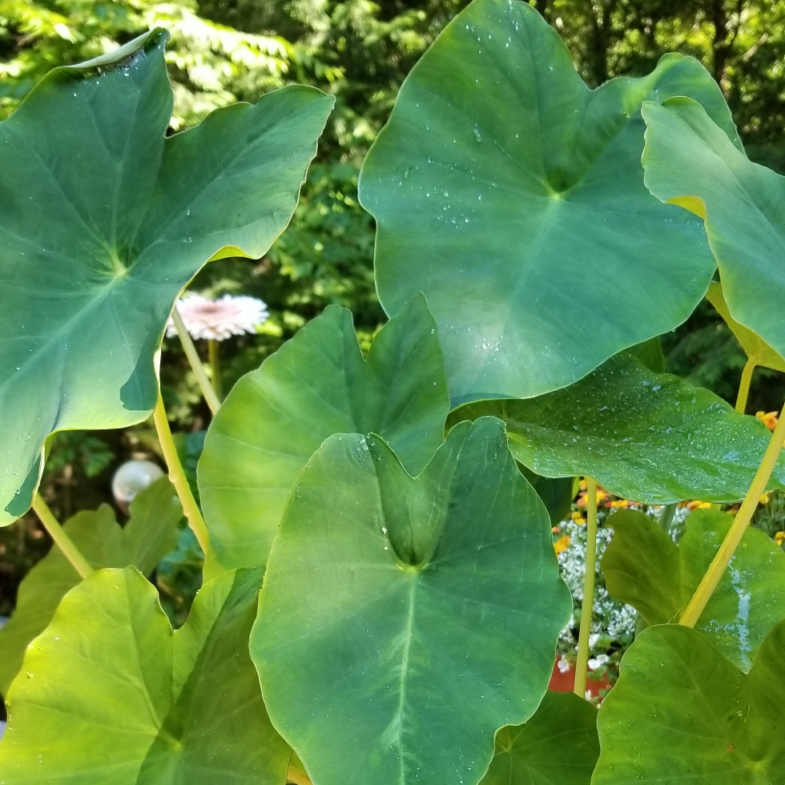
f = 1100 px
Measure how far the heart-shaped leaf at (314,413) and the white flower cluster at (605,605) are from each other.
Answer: approximately 60.3 centimetres
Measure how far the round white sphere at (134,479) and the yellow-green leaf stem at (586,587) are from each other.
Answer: approximately 125.3 centimetres
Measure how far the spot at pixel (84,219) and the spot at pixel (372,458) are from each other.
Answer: approximately 37.0 centimetres
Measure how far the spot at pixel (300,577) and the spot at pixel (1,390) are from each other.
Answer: approximately 30.9 centimetres
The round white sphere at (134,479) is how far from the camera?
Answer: approximately 207.9 centimetres
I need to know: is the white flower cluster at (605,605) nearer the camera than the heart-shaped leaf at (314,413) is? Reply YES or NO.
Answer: NO
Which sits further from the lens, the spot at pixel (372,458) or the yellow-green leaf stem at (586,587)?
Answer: the yellow-green leaf stem at (586,587)
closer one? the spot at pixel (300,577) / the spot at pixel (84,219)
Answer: the spot at pixel (300,577)
